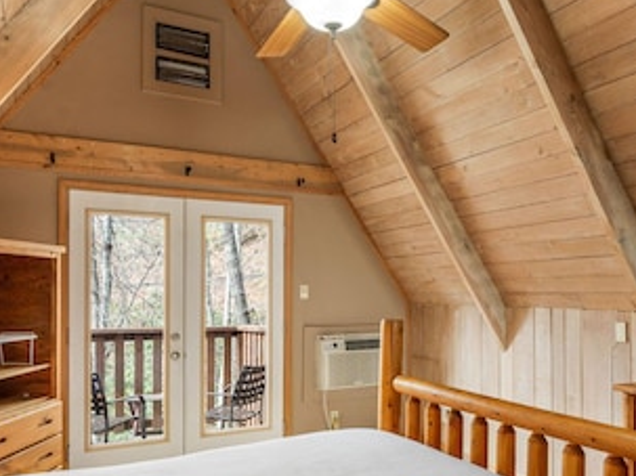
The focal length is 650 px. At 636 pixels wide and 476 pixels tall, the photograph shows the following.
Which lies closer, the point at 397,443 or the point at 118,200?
the point at 397,443

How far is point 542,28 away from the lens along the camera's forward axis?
2831 millimetres

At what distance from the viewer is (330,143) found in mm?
4705

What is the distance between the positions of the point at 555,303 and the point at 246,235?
2.14 metres

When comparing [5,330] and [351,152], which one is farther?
[351,152]

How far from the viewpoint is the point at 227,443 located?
4.43 meters

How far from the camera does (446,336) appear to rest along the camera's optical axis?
15.9 feet

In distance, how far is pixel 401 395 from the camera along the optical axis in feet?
8.70

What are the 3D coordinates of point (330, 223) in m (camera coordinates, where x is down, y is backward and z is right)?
(-0.09, -4.92, 0.11)

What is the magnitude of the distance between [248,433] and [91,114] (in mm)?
2328

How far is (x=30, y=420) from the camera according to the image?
336 centimetres

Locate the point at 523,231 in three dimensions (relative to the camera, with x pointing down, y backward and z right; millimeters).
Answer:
(-29, -3739, 1211)

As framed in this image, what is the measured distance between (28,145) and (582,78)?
10.0 feet

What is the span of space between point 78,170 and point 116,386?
1.37m

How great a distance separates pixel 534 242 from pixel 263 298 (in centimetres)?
194

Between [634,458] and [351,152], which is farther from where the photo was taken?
[351,152]

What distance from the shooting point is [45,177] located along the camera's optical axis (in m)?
4.05

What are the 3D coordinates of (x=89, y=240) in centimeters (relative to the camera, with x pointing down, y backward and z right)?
(3, -413, -140)

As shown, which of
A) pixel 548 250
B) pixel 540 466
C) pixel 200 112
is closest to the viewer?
pixel 540 466

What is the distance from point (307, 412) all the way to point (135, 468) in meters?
2.76

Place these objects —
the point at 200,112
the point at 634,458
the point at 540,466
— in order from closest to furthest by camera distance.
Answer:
the point at 634,458
the point at 540,466
the point at 200,112

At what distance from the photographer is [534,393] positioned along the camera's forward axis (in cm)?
402

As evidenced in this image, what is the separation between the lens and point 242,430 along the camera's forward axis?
4.51m
